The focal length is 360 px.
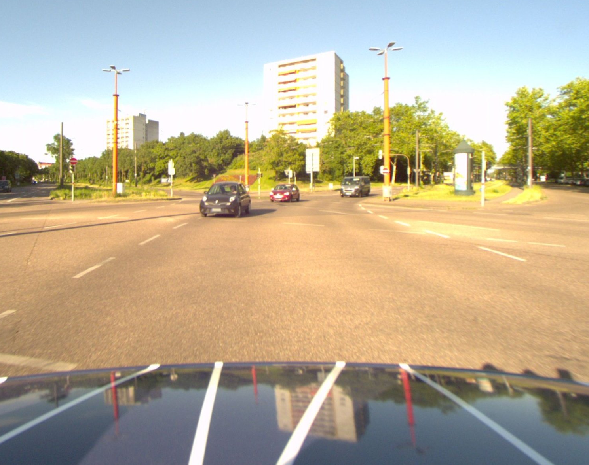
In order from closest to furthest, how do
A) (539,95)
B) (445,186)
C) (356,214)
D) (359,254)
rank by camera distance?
(359,254) → (356,214) → (539,95) → (445,186)

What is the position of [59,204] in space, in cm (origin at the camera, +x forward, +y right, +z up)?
(2278, -1666, 178)

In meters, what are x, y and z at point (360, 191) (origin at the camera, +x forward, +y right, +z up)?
(38.90, 6.31, 4.39)

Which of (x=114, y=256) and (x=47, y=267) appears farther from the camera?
(x=114, y=256)

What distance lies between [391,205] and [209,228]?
2152cm

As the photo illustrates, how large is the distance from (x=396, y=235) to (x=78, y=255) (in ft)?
32.0

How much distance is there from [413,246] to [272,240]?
3.79m

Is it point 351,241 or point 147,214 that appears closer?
point 351,241

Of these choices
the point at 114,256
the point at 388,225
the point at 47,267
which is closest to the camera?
the point at 47,267

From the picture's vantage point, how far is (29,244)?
848 centimetres

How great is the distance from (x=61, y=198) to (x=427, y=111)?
50.5m

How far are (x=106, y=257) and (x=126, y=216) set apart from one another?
8561 mm

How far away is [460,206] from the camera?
95.3ft

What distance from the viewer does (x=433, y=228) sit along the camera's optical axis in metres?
15.9

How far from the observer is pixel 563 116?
161 ft

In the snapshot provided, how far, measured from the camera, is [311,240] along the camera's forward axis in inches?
437

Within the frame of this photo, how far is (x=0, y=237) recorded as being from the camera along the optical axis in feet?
31.0

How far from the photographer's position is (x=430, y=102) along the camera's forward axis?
55.2 meters

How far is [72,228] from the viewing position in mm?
11406

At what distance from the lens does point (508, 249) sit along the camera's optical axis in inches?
429

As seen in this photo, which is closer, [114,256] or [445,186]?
[114,256]

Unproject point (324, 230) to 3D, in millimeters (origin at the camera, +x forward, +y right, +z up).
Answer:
(13611, 926, 132)

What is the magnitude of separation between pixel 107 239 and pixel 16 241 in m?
2.51
